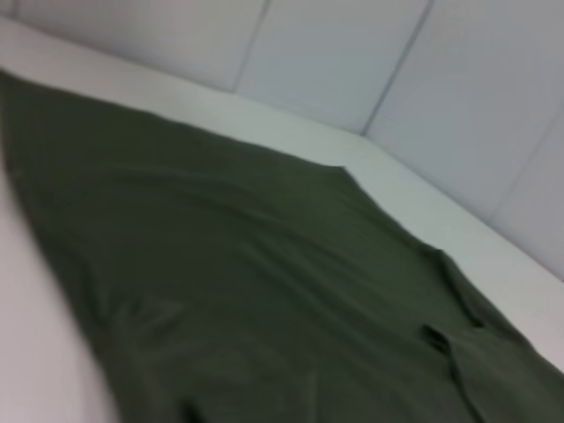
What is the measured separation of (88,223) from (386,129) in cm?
95.1

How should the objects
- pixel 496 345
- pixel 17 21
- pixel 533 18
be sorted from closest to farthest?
pixel 496 345 < pixel 17 21 < pixel 533 18

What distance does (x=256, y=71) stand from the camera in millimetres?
1057

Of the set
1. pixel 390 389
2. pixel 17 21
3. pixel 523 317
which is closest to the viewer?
pixel 390 389

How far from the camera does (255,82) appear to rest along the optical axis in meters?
1.069

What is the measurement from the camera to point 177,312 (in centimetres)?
34.8

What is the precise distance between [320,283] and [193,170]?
20.8cm

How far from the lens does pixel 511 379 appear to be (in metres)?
0.457

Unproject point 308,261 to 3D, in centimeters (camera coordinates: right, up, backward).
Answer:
(3.1, -4.4, -50.9)

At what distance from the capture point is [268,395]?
31.5 cm

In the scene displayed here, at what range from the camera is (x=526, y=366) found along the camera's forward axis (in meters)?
0.487

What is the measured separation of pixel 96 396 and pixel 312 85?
0.962 metres

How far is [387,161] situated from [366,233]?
512 mm

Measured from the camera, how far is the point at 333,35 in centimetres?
110.4

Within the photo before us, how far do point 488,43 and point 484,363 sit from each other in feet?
2.635

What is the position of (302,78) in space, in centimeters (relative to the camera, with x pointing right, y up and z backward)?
(5.5, 28.5, -111.9)

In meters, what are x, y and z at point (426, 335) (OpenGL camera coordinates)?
(0.130, -0.105, -0.471)

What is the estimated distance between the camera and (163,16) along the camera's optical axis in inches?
36.32

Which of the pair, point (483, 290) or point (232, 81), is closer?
point (483, 290)

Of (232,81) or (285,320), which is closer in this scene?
(285,320)

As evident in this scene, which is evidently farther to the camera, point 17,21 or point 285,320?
point 17,21

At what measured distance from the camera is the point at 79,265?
0.347m

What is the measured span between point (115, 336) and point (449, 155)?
94.3cm
